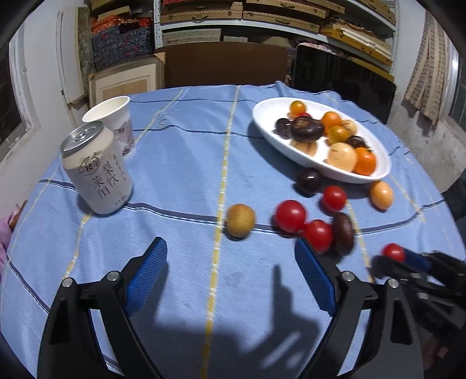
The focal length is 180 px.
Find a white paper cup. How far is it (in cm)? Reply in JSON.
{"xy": [112, 124], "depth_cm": 17.7}
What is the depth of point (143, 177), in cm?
20.8
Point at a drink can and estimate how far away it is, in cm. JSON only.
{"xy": [97, 171], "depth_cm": 13.1}
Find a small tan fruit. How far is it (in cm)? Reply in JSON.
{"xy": [240, 220], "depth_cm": 14.8}
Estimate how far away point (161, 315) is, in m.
0.109
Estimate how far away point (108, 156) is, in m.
0.137
